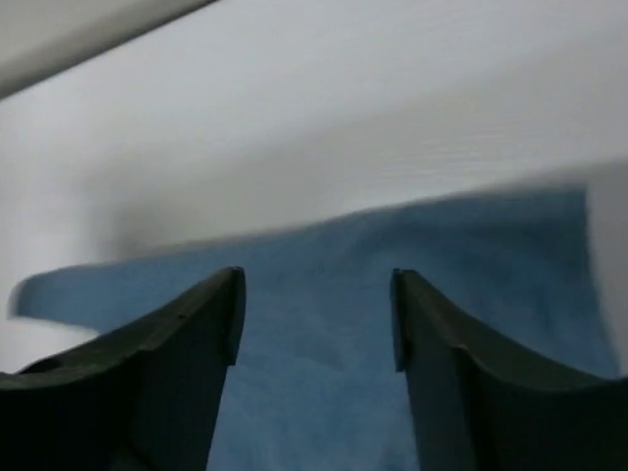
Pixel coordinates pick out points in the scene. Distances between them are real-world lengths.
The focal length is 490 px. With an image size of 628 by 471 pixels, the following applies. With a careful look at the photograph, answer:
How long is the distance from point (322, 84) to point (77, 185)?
1.258 ft

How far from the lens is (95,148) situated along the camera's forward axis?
1.836ft

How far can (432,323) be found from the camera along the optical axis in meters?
0.099

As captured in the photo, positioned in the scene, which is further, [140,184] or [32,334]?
[32,334]

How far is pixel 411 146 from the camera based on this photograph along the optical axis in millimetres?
308

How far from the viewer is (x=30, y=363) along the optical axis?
0.716 m

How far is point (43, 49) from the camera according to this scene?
1.695 ft

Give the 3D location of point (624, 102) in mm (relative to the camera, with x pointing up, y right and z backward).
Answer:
(67, 157, -233)

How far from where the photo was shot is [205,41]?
0.429m

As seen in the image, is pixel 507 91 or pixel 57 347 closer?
pixel 507 91

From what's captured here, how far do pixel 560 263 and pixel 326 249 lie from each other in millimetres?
155

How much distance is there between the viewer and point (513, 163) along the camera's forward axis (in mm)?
269

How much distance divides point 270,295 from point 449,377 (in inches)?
11.64

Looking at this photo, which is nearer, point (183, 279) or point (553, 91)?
point (553, 91)

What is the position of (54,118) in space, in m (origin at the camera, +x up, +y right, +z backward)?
(0.149, -0.329, -0.621)

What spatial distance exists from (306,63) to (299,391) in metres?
0.242

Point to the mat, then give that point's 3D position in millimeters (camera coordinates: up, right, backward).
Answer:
(314,419), at (-131, 0, -349)

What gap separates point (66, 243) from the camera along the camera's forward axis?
0.622 meters
